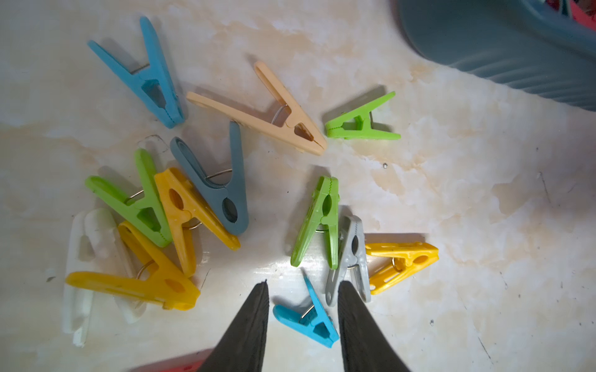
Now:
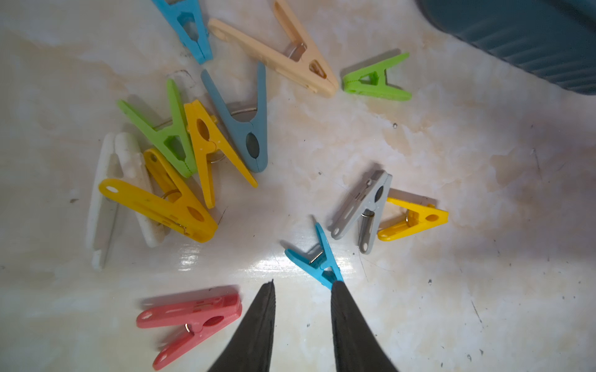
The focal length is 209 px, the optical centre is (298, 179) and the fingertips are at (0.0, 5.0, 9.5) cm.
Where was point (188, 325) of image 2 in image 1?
out of view
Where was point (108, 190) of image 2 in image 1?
[78, 282]
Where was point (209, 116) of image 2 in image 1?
[182, 184]
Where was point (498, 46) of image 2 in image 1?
[493, 74]
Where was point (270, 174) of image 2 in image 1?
[253, 230]
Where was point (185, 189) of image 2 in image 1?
[162, 260]
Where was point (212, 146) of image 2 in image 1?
[187, 215]
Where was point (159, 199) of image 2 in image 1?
[133, 279]
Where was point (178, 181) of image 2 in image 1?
[154, 253]
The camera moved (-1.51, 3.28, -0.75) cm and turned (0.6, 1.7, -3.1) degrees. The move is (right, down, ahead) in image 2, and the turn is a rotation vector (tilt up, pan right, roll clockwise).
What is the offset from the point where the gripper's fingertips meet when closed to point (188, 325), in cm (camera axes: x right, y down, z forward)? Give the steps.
Match in image 1: out of view, so can't triangulate
Estimated depth: about 12.7 cm
Right of the camera: about -6.8 cm
Down from the camera: about 8.3 cm
Offset = (right, down, depth) - fingertips = (-6.8, 8.3, 12.7) - (0.0, 5.0, 9.5) = (-6.8, 3.3, 3.2) cm
Would closing now pinch that exact spot? no
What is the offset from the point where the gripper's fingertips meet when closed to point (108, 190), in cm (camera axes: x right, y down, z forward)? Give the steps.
Match in image 1: (78, 282)
Lens distortion: small
Without the rotation = (78, 282) rotated by (-0.6, -1.7, 3.1) degrees = (58, 276)
Shift in y = 276 - 190 = 86 px
Pixels from centre = 276 - 179 = 97 px
Depth = (focal length * move down - pixels from centre * move ahead) / shift = (209 * 3.28 - 97 * (-0.75)) / 86 = (685.52 - (-72.75)) / 86 = 758.27 / 86 = 8.8 cm
Right of the camera = (x - centre x) * depth / focal length = (108 - 298) * 8.8 / 209 = -8.0 cm
Down from the camera = (y - centre y) * depth / focal length = (190 - 179) * 8.8 / 209 = 0.5 cm
Offset = (right, down, depth) - fingertips = (-8.0, 0.5, 8.8) - (0.0, 5.0, 9.5) = (-8.0, -4.5, -0.7) cm
Would closing now pinch that exact spot? no
